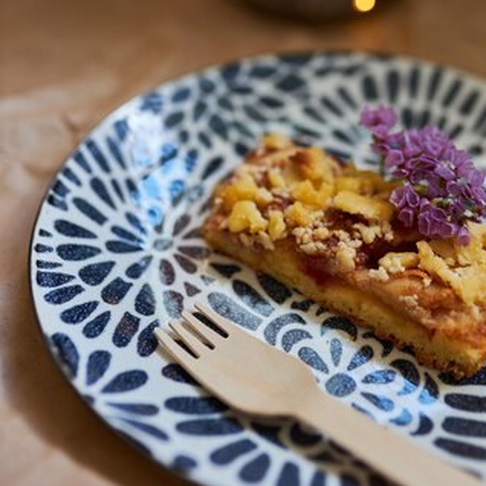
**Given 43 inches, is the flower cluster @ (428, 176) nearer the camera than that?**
yes

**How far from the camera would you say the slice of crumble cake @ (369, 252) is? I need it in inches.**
19.2 inches

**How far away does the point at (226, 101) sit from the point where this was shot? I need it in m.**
0.567 meters

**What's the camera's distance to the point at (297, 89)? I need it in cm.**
57.7 centimeters

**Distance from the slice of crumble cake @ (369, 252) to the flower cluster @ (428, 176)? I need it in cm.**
3.0 centimeters

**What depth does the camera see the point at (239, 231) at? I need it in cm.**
49.6 centimeters

